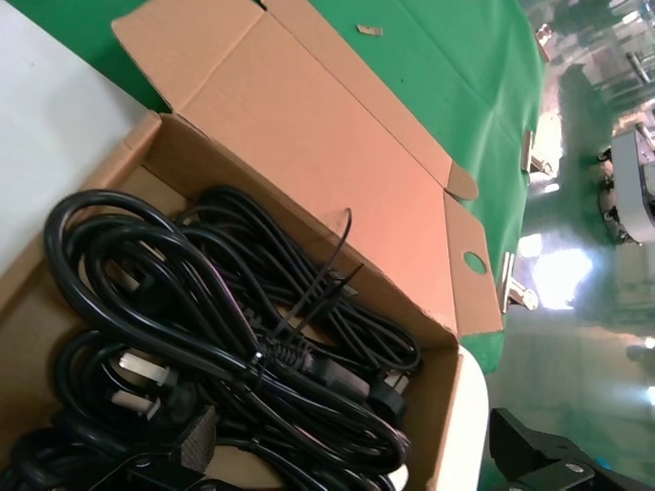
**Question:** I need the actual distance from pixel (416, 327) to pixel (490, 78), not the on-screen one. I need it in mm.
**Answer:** Approx. 408 mm.

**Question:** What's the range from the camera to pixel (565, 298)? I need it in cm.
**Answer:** Approx. 246.2 cm.

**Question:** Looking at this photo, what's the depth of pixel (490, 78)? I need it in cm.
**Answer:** Approx. 53.2 cm.

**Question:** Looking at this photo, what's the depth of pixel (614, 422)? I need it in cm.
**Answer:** Approx. 256.7 cm.

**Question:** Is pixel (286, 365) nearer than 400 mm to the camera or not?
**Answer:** Yes.

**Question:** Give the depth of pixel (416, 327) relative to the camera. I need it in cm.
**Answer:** Approx. 28.3 cm.

